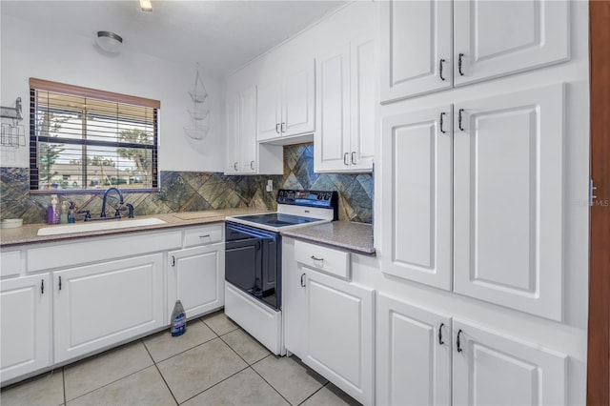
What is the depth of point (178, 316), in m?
2.326
